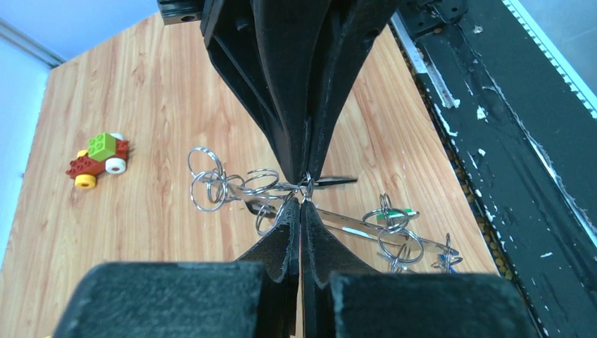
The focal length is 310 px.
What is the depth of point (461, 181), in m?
0.301
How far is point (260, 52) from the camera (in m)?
0.090
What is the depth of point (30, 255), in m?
0.489
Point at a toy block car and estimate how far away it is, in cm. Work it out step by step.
Location: (98, 160)
Opposite edges: (68, 174), (128, 144)
Size in the image = sqrt((128 - 68)^2 + (174 - 144)^2) = 67 px
Real size ≈ 10.8 cm
Distance from the camera = focal length * real size / size in the image = 310 * 10.8 / 67 = 50.0 cm
